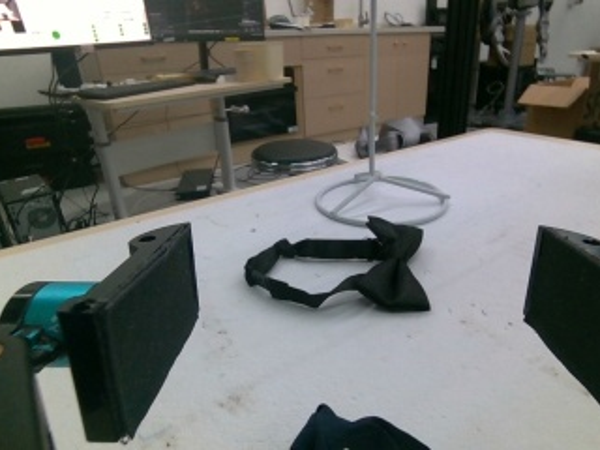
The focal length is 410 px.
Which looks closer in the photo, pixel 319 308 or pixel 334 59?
pixel 319 308

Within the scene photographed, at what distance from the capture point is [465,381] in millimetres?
202

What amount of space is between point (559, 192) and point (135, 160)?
67.57 inches

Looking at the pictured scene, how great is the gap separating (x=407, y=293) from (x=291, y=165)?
1.151m

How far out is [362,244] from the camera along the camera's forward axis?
31.3 centimetres

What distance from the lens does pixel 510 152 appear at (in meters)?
0.566

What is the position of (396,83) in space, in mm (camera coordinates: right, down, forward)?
(800, -1168, 3316)

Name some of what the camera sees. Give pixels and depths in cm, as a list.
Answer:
- bright monitor (55,21): 140.6 cm

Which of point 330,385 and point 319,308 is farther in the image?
point 319,308

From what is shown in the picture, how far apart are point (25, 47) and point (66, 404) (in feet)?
5.069

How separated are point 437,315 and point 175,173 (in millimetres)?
2578

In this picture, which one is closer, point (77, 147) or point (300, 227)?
point (300, 227)

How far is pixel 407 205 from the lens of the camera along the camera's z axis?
0.414 m

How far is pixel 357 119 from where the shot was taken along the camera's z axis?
126.90 inches

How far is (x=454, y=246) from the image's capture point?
329 mm

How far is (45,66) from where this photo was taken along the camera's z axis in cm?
254.8

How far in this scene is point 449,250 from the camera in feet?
1.068

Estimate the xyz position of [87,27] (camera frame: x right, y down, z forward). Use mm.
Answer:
(-754, -703, 1477)
